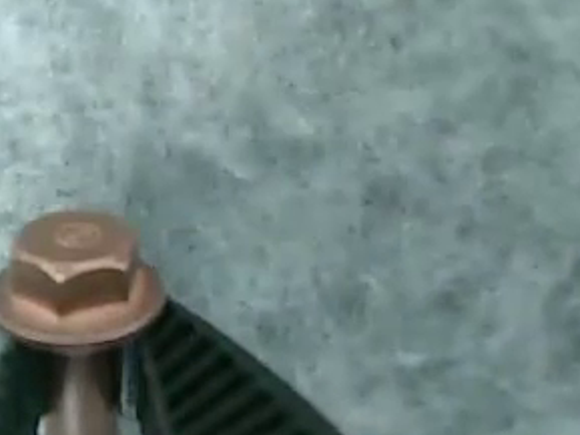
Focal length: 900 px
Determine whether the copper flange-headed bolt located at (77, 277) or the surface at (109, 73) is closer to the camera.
copper flange-headed bolt located at (77, 277)

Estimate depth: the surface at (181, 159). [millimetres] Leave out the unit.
142

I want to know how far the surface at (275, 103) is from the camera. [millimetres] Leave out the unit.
144

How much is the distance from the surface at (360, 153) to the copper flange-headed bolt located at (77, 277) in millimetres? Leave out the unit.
56

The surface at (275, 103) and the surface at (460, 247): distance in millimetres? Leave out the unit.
37

